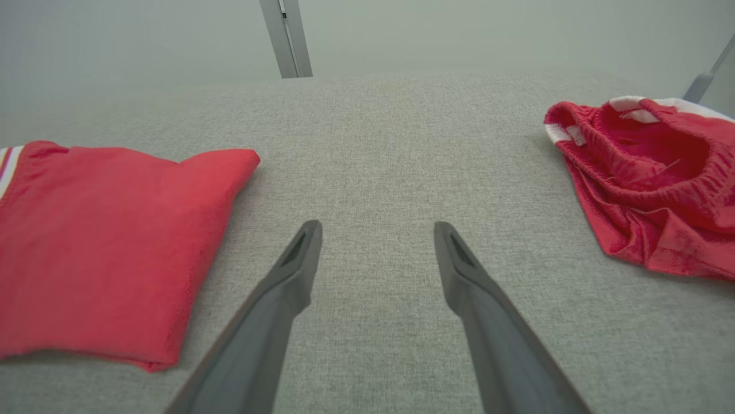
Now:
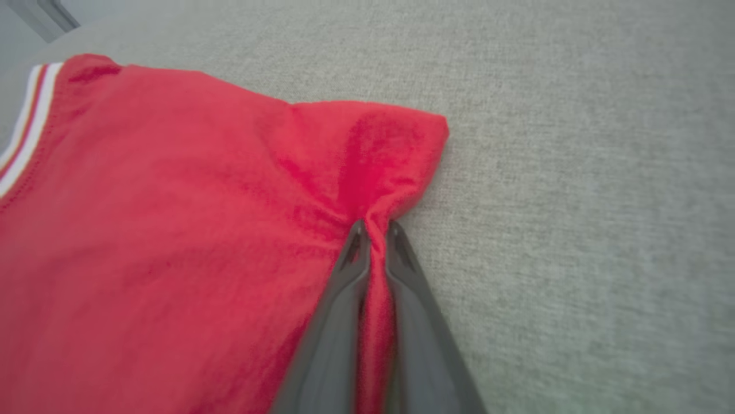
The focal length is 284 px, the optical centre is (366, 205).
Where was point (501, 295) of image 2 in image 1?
[277, 223]
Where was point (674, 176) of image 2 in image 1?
[356, 172]
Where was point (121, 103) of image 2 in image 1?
[76, 164]
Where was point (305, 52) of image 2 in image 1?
[195, 134]
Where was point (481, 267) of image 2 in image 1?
[271, 215]
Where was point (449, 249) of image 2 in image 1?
[259, 211]
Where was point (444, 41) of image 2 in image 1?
[273, 126]
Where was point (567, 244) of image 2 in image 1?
[307, 201]
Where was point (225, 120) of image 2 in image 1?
[144, 168]
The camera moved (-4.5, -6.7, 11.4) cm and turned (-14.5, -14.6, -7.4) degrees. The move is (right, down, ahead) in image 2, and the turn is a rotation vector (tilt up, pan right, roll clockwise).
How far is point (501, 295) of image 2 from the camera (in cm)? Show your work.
Same point in image 1: (277, 223)
Lens distortion: small
Without the rotation = (277, 223) rotated by (14.5, 14.6, 7.4) degrees = (354, 144)
Parallax in y = 144 − 295 = -151 px
Pixels from centre = 144 − 205 = -61 px
Depth = (focal length × move down − pixels from centre × move ahead) ÷ parallax = (284 × (-6.7) − (-61) × 11.4) ÷ (-151) = (-1902.8 − (-695.4)) ÷ (-151) = -1207.4 ÷ (-151) = 8.0 cm
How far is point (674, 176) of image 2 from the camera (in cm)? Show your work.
Same point in image 1: (356, 172)
Lens distortion: too large to triangulate
Depth by eye ≈ 8.7 cm
